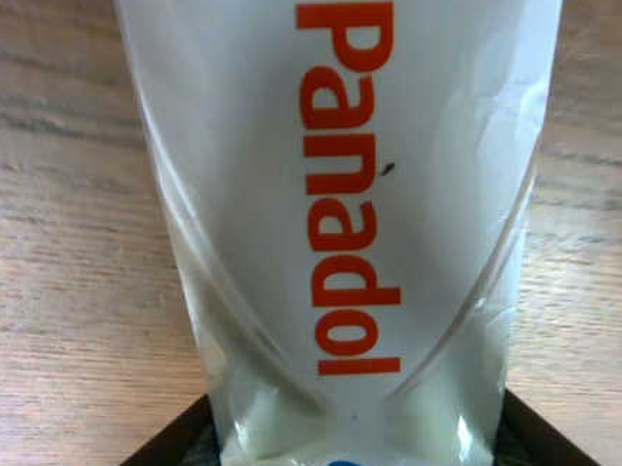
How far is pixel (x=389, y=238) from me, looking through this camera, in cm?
roughly 6.1 cm
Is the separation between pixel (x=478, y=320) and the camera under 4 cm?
no
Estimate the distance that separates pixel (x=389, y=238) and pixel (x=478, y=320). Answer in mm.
roughly 17 mm
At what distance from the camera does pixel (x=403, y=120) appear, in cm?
roughly 5.7 cm
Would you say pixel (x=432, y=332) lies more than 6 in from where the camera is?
no
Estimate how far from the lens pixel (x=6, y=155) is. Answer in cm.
roughly 9.5 cm
